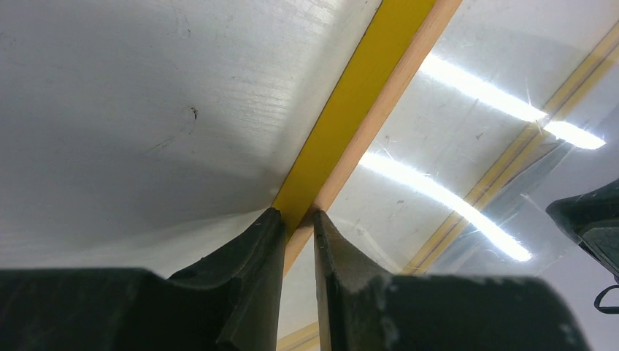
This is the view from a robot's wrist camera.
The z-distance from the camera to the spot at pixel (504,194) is 17.7 in.
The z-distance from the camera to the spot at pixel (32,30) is 2.6 in.
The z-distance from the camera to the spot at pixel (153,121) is 3.7 in.
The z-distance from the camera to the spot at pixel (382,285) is 1.3 in.
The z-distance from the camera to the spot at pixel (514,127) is 12.6 in.
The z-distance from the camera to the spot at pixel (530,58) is 9.0 in.
